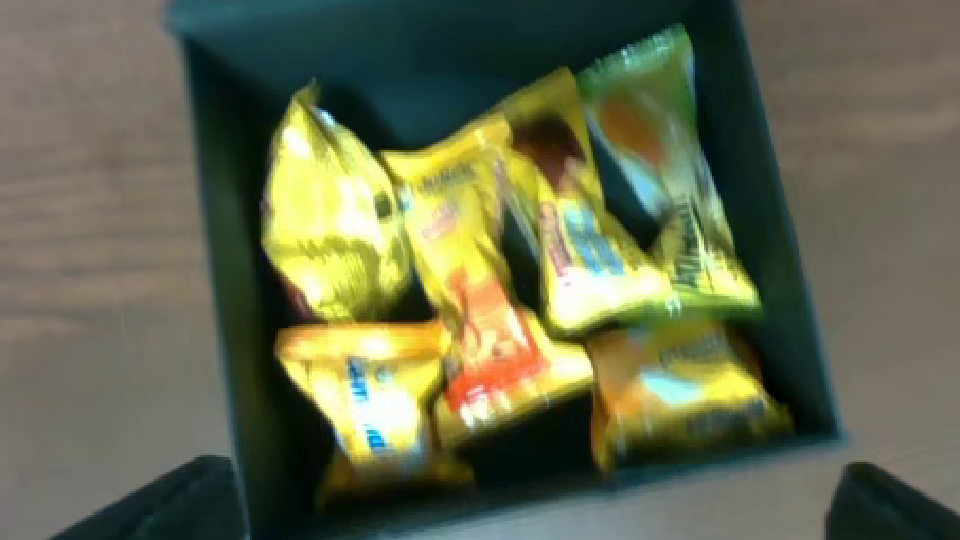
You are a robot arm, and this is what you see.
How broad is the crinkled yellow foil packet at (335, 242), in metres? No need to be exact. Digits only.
0.05

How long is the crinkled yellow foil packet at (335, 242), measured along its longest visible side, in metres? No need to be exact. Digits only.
0.08

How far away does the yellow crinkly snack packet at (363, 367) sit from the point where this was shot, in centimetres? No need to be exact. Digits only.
25

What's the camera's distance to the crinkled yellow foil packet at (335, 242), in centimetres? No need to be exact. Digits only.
28

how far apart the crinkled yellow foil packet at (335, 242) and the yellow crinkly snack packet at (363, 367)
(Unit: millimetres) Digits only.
57

